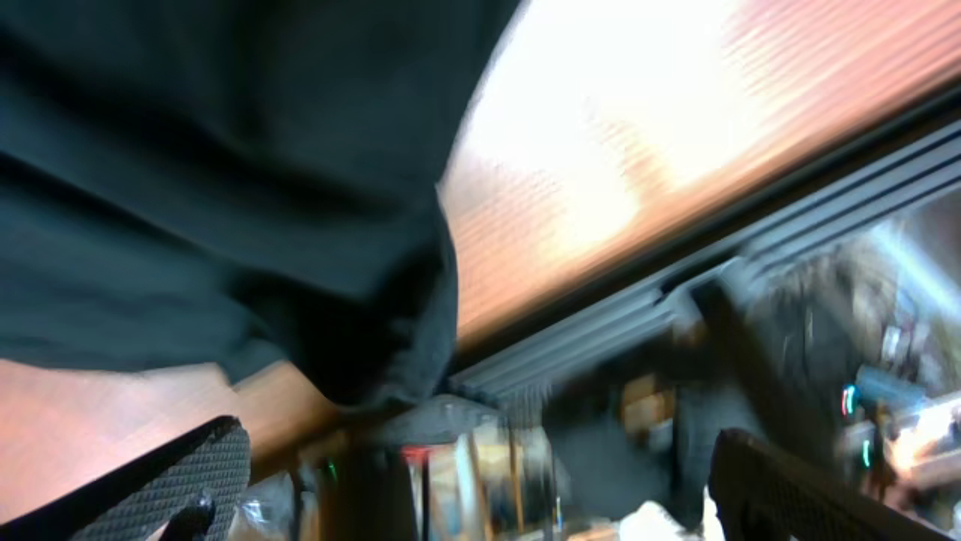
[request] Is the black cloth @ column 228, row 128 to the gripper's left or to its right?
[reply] From what I can see, left.
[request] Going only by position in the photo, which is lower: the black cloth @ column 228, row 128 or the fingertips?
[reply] The fingertips are lower in the photo.
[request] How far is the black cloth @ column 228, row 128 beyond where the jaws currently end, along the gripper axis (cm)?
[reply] The black cloth @ column 228, row 128: 8.2cm.
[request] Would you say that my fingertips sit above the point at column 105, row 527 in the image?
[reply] Yes.
